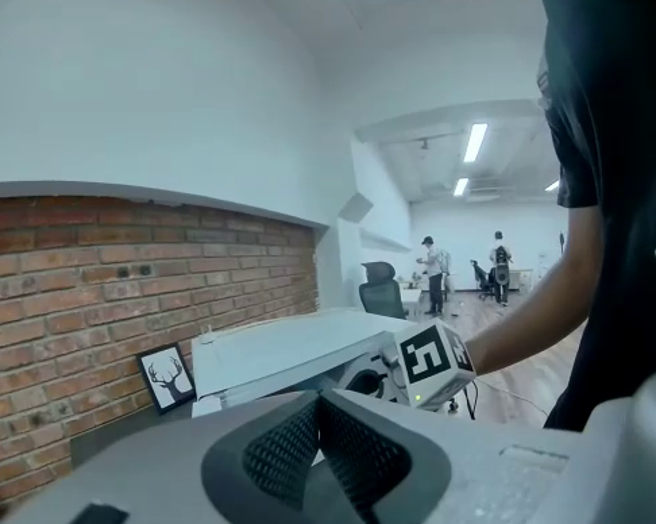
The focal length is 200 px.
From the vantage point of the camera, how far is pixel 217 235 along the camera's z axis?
30.32 inches

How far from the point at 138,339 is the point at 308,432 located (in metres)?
0.701

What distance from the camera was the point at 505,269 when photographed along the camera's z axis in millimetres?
4069

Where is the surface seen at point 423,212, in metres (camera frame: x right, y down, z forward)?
(2.799, -1.491, 5.718)

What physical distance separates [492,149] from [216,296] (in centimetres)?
528.5

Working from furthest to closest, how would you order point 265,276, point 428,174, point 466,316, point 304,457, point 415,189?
point 415,189 → point 428,174 → point 466,316 → point 265,276 → point 304,457

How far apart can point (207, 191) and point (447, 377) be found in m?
0.754

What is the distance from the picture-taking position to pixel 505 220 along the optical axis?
4.751 m

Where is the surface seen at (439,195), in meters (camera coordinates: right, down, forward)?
(3.080, -1.903, 5.232)

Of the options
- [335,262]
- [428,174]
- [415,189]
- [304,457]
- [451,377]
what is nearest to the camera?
[304,457]

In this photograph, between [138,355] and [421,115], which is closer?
[138,355]

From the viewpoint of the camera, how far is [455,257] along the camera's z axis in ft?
17.484

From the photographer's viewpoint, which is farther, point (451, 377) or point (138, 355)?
point (138, 355)

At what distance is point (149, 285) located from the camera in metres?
0.515

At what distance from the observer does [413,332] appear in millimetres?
213

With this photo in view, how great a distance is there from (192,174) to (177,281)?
36.0cm

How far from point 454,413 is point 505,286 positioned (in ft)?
14.996

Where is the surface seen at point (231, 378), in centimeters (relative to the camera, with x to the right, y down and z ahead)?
(-13.8, 16.4, 24.3)

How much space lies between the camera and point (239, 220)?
87.7cm

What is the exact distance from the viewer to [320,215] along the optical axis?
4.217ft

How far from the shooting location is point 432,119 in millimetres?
1247

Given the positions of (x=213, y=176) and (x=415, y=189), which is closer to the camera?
(x=213, y=176)

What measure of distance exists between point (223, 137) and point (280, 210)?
0.392 m
